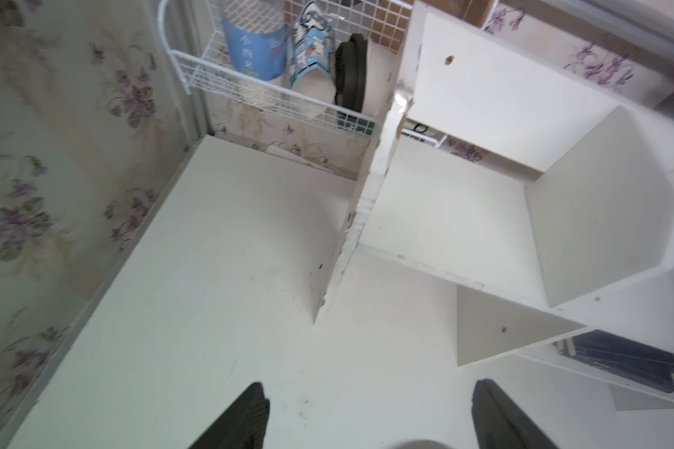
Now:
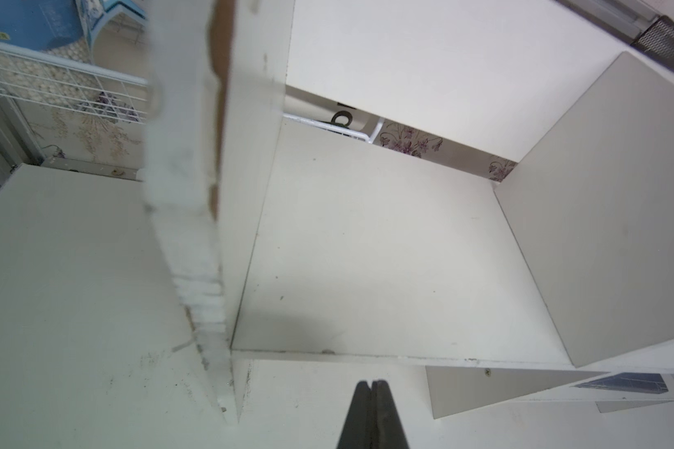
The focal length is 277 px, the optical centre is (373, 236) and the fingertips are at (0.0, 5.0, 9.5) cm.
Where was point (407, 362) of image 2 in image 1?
[440, 274]
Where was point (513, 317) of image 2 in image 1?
[514, 269]
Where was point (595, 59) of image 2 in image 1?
[597, 109]
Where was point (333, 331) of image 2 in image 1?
[403, 244]
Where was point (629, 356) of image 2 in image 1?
[587, 305]
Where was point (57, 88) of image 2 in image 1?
[265, 98]
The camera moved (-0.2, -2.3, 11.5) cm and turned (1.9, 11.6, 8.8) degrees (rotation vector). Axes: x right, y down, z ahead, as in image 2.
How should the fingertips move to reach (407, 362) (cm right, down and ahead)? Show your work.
In image 1: (440, 274)
Lens distortion: small
With the camera's turn undone = (440, 274) rotated by (-1.9, -11.6, -8.8) degrees = (389, 276)
Shift in y = 276 − 362 = -86 px
Pixels from centre = 276 − 236 = 40 px
Depth = (focal length × move down − pixels from centre × move ahead) ÷ shift = (277 × (-2.3) − 40 × 11.5) ÷ (-86) = (-637.1 − 460) ÷ (-86) = -1097.1 ÷ (-86) = 12.8 cm
Right of the camera ≈ 1.6 cm
Down from the camera ≈ 5.4 cm
From the fingertips = (right, down, depth) − fingertips = (1.6, 5.4, 12.8) − (0.0, 5.0, 9.5) = (1.6, 0.4, 3.3) cm
Would closing now pinch that exact spot? no
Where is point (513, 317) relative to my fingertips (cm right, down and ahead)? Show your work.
In image 1: (514, 269)
Lens distortion: small
With the camera's turn undone = (514, 269) rotated by (-1.9, -11.6, -8.8) degrees = (453, 259)
Shift in x = 453 − 513 = -60 px
Pixels from centre = 453 − 373 = 80 px
Depth = (focal length × move right − pixels from centre × move ahead) ÷ shift = (277 × (-0.2) − 80 × 11.5) ÷ (-60) = (-55.4 − 920) ÷ (-60) = -975.4 ÷ (-60) = 16.3 cm
Right of the camera ≈ 8.3 cm
Down from the camera ≈ 4.4 cm
From the fingertips = (right, down, depth) − fingertips = (8.3, 4.4, 16.3) − (0.0, 5.0, 9.5) = (8.3, -0.6, 6.8) cm
Would closing now pinch that exact spot? no
